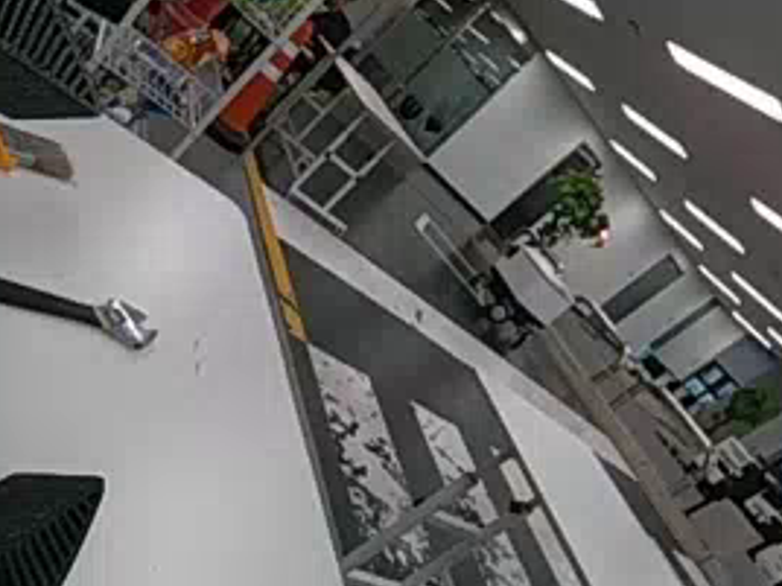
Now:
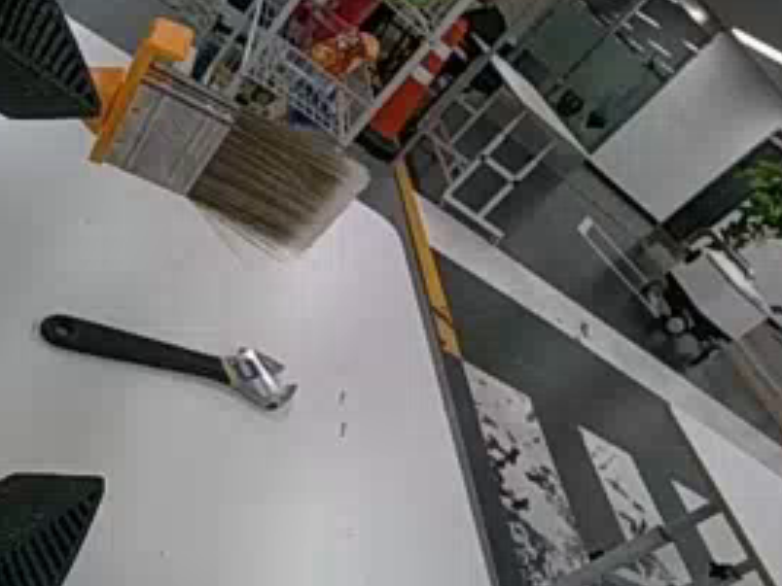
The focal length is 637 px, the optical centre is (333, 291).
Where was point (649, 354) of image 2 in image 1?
[475, 339]
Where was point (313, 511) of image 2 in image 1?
[173, 427]
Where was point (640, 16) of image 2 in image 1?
[472, 31]
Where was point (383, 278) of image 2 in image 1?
[231, 252]
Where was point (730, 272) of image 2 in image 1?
[543, 266]
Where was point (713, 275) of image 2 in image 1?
[529, 268]
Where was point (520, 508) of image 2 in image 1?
[359, 475]
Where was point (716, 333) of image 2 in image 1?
[531, 320]
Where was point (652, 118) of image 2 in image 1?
[481, 125]
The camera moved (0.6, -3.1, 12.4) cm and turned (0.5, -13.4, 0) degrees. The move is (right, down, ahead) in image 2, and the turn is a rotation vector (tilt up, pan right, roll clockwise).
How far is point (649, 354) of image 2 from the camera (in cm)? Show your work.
Match in image 1: (475, 339)
Lens distortion: small
Corrected for the turn = (475, 339) rotated by (-0.5, 13.4, 0) degrees = (643, 349)
Disparity in x = 643 - 649 = -6 px, too small to triangulate
Depth by eye ≈ 444.7 cm
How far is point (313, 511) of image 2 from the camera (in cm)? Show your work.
Match in image 1: (173, 427)
Lens distortion: small
Corrected for the turn = (173, 427) rotated by (-0.5, 13.4, 0) degrees = (325, 429)
Disparity in y = 429 - 511 = -82 px
Pixels from centre = 429 - 291 = 138 px
Depth = (focal length · move down - pixels from centre · move ahead) / disparity = (637 · (-3.1) - 138 · 12.4) / (-82) = (-1974.7 - 1711.2) / (-82) = -3685.9 / (-82) = 45.0 cm
